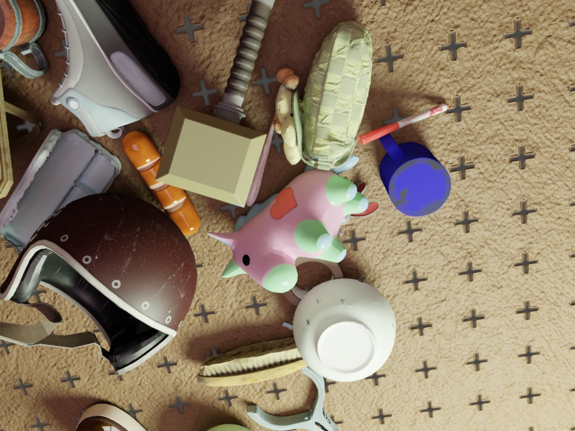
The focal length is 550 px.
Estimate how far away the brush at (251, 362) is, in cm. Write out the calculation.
Edges: (197, 376), (300, 353)
Actual size across the line of sight ≈ 16.5 cm
Size in the image = sqrt((300 - 197)^2 + (376 - 353)^2) = 106 px
Depth = focal length * actual size / size in the image = 550 * 16.5 / 106 = 85.6 cm
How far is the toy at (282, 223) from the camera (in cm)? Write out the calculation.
Edges: (223, 277), (364, 185)
Actual size across the line of sight ≈ 23.0 cm
Size in the image = sqrt((364 - 223)^2 + (277 - 185)^2) = 168 px
Depth = focal length * actual size / size in the image = 550 * 23.0 / 168 = 75.3 cm
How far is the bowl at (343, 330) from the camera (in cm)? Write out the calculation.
Edges: (343, 278), (343, 381)
Actual size across the line of sight ≈ 14.9 cm
Size in the image = 381 - 278 = 103 px
Depth = focal length * actual size / size in the image = 550 * 14.9 / 103 = 79.6 cm
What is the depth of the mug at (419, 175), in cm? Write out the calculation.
Edges: (415, 142), (415, 217)
Actual size across the line of sight ≈ 10.0 cm
Size in the image = 217 - 142 = 75 px
Depth = focal length * actual size / size in the image = 550 * 10.0 / 75 = 73.3 cm
